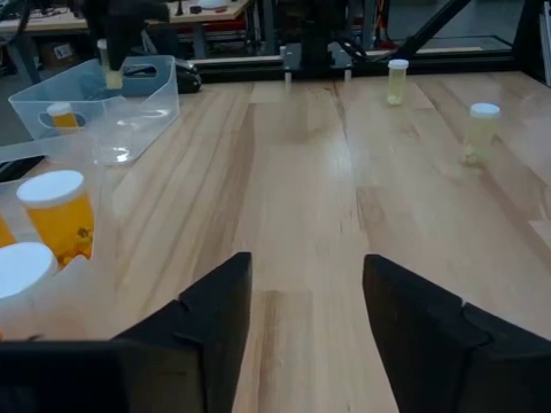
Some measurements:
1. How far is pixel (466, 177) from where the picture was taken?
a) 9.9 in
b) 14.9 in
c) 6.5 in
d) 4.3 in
b) 14.9 in
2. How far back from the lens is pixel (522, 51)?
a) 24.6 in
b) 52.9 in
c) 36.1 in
a) 24.6 in
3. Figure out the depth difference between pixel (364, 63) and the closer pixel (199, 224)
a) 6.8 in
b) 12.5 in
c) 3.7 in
b) 12.5 in
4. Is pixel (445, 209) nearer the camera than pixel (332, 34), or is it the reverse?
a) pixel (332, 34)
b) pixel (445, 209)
b) pixel (445, 209)
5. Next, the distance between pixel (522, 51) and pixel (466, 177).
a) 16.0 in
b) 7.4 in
a) 16.0 in
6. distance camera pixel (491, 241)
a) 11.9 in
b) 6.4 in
a) 11.9 in
